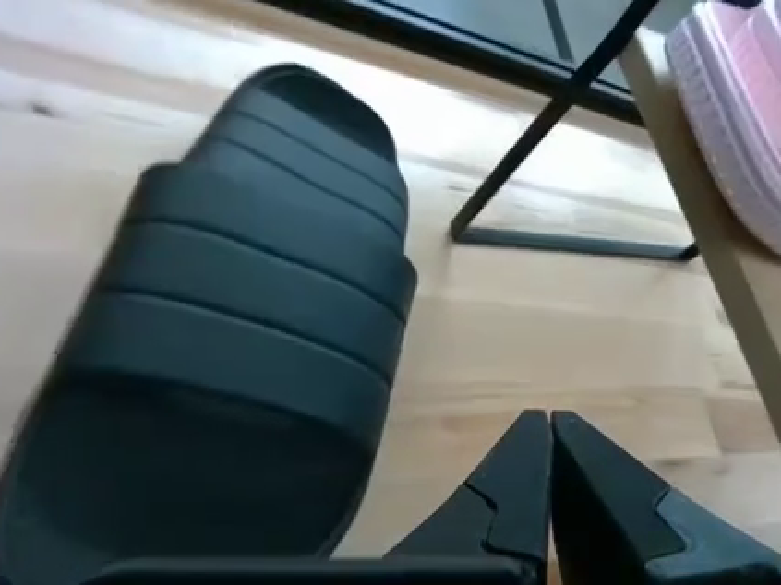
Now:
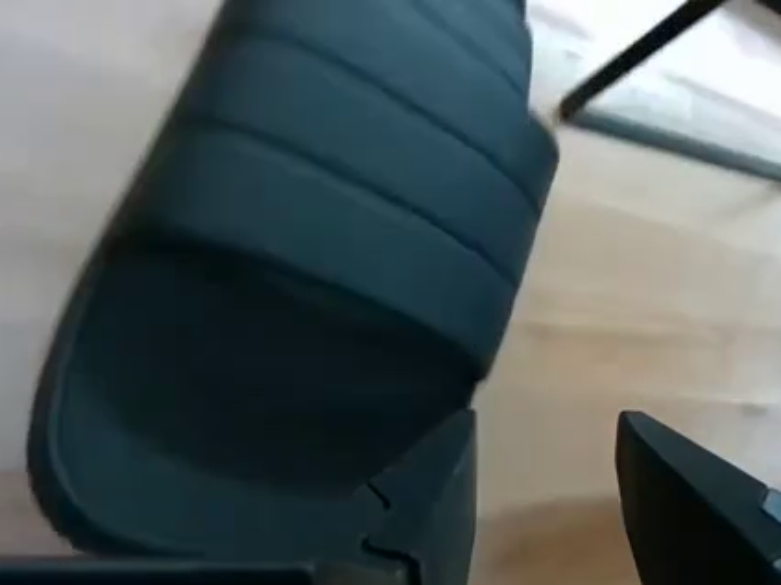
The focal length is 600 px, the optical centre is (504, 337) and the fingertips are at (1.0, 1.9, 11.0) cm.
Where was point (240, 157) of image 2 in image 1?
[146, 310]
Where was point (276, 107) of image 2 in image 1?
[167, 272]
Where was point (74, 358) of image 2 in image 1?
[18, 485]
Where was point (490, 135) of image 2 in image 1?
[350, 266]
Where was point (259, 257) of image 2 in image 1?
[164, 380]
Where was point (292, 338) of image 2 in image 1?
[203, 444]
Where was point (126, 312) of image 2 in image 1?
[61, 441]
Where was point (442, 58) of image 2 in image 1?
[303, 215]
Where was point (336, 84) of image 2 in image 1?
[216, 248]
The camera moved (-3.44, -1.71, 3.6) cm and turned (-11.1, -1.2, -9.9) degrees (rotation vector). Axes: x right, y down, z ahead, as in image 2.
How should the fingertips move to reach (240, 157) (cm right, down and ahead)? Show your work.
Match in image 1: (146, 310)
Lens distortion: small
Corrected for the turn = (146, 310) rotated by (11.1, 1.2, 9.9) degrees = (170, 130)
Shift in x = 170 - 240 = -70 px
Pixels from centre = 170 - 504 = -334 px
Depth = (focal length * move right - pixels from centre * move ahead) / shift = (600 * (-3.44) - (-334) * 3.6) / (-70) = (-2064 - (-1202.4)) / (-70) = -861.6 / (-70) = 12.3 cm
Right of the camera = (x - centre x) * depth / focal length = (240 - 504) * 12.3 / 600 = -5.4 cm
Down from the camera = (y - centre y) * depth / focal length = (157 - 337) * 12.3 / 600 = -3.7 cm
From the fingertips = (right, down, depth) - fingertips = (-5.4, -3.7, 12.3) - (1.0, 1.9, 11.0) = (-6.4, -5.6, 1.3) cm
Between the fingers? no
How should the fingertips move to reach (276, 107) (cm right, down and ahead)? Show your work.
Match in image 1: (167, 272)
Lens distortion: small
Corrected for the turn = (167, 272) rotated by (11.1, 1.2, 9.9) degrees = (194, 93)
Shift in x = 194 - 276 = -82 px
Pixels from centre = 194 - 504 = -310 px
Depth = (focal length * move right - pixels from centre * move ahead) / shift = (600 * (-3.44) - (-310) * 3.6) / (-82) = (-2064 - (-1116)) / (-82) = -948 / (-82) = 11.6 cm
Right of the camera = (x - centre x) * depth / focal length = (276 - 504) * 11.6 / 600 = -4.4 cm
Down from the camera = (y - centre y) * depth / focal length = (107 - 337) * 11.6 / 600 = -4.4 cm
From the fingertips = (right, down, depth) - fingertips = (-4.4, -4.4, 11.6) - (1.0, 1.9, 11.0) = (-5.4, -6.3, 0.6) cm
Between the fingers? no
